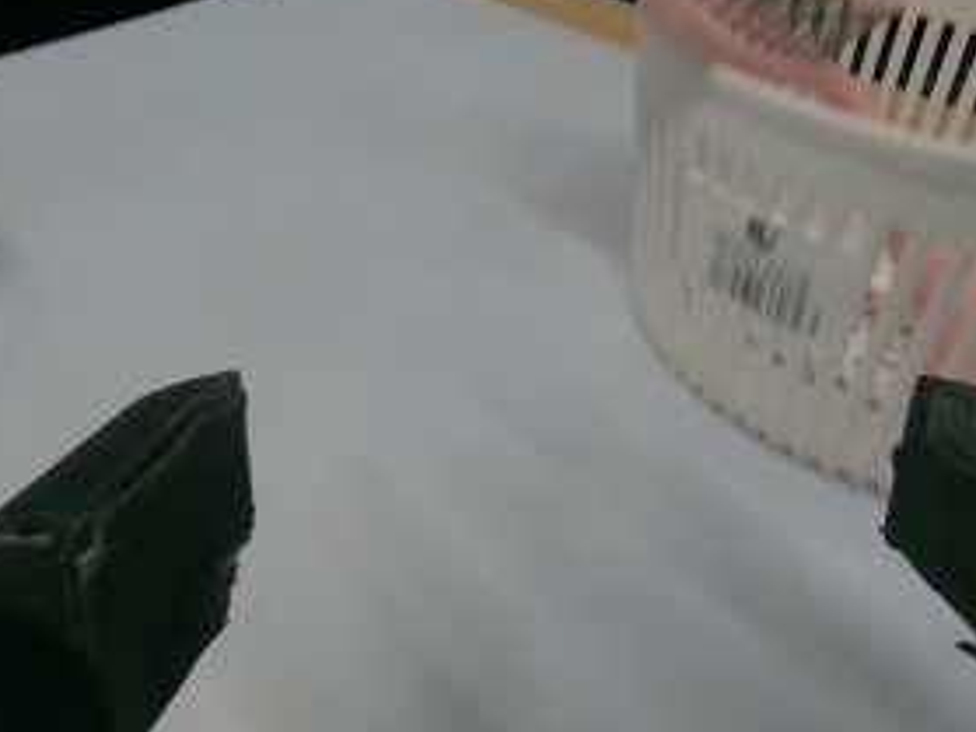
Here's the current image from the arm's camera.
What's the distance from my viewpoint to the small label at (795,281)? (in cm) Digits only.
17.1
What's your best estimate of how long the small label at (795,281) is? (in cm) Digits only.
4.7
